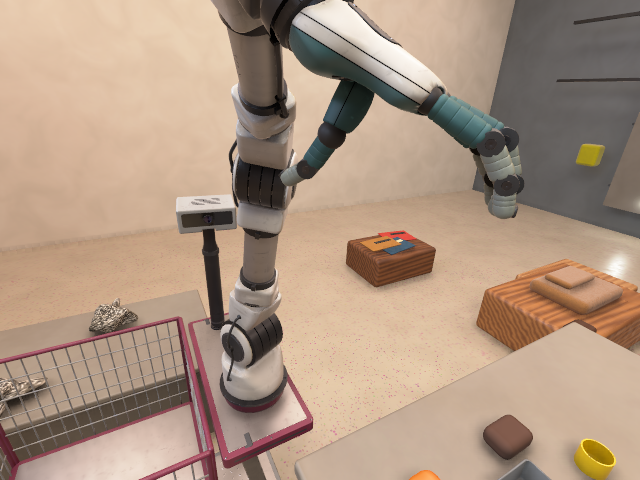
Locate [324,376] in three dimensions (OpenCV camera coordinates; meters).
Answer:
(0.028, 0.842, 2.027)

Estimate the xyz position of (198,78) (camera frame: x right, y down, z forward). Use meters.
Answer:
(-1.341, -1.783, 3.627)

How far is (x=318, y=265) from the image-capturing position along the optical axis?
11.016 ft

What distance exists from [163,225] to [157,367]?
294.0cm

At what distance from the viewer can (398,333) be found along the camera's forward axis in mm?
2428

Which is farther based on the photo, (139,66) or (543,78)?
(543,78)

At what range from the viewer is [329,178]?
16.067 feet

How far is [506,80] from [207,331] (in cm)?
652.9

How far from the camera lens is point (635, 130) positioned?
4155mm

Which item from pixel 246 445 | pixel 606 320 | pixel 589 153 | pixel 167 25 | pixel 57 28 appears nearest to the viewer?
pixel 246 445

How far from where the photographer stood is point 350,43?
0.645 feet

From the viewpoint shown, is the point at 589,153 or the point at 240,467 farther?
the point at 589,153

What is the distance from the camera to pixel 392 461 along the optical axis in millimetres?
714

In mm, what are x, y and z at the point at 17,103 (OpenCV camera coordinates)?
(-2783, -1256, 3022)

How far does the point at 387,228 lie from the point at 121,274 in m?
3.094

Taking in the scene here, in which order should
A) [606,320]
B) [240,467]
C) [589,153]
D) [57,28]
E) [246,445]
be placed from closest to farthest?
[246,445], [240,467], [606,320], [57,28], [589,153]

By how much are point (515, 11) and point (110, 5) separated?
5808 millimetres

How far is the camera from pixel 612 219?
4.641 metres

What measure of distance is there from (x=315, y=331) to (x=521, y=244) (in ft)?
10.120

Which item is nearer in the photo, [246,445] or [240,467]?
[246,445]

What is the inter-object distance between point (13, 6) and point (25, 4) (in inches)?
3.54

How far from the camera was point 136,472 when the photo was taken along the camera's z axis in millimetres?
995

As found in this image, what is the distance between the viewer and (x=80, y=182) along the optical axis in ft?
11.384
